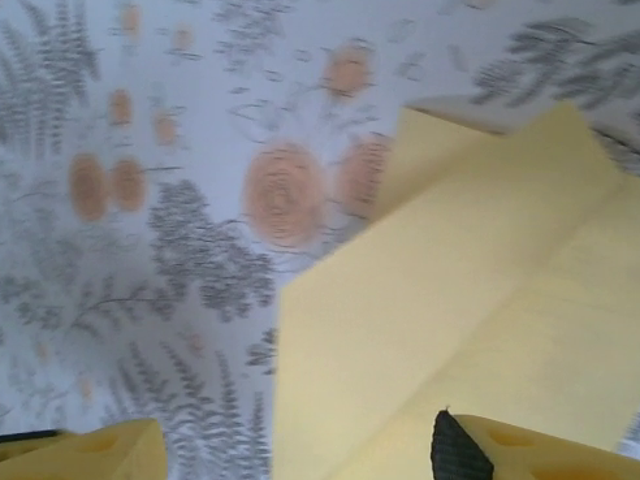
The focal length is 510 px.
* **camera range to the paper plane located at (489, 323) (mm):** 158
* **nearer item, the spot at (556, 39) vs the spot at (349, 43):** spot at (556, 39)
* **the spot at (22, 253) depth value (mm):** 349
